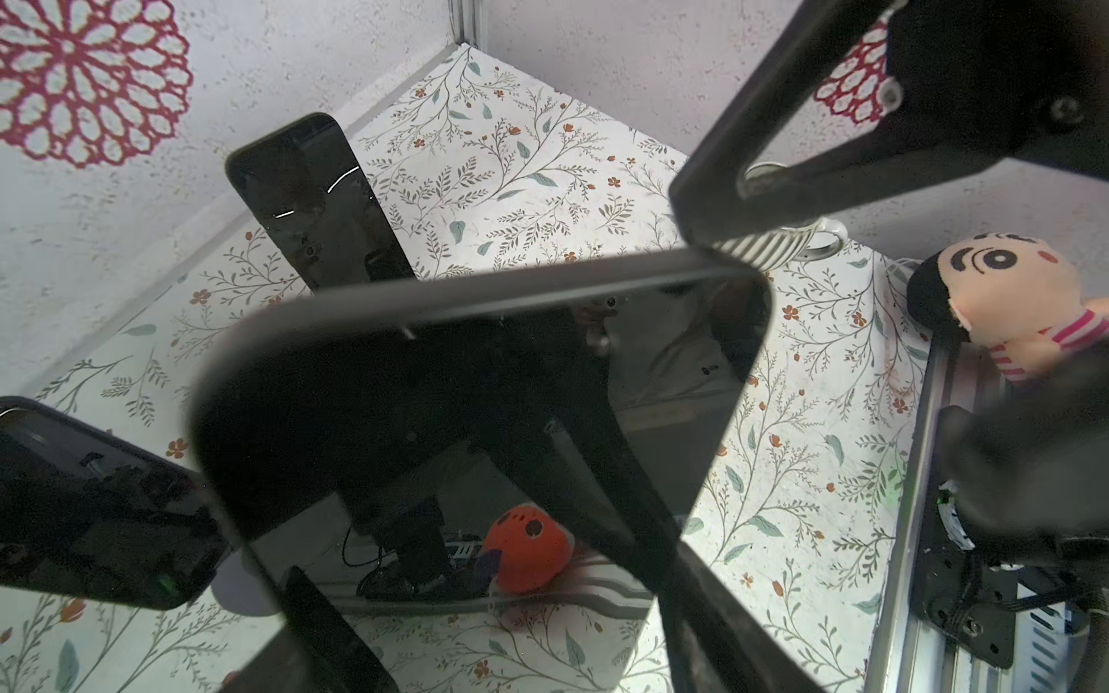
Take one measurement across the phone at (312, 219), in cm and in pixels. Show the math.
Actual size ≈ 7.0 cm
Edge pixels: (272, 240), (371, 189)
Size in the image = √((371 − 272)² + (240 − 189)²) = 111 px
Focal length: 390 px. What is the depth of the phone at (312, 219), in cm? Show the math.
Depth = focal length × actual size / size in the image = 390 × 7.0 / 111 = 24.6 cm
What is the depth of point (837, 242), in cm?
39.7
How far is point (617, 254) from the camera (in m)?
0.451
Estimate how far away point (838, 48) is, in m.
0.073
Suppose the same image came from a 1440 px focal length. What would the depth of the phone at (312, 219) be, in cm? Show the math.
Depth = focal length × actual size / size in the image = 1440 × 7.0 / 111 = 90.8 cm
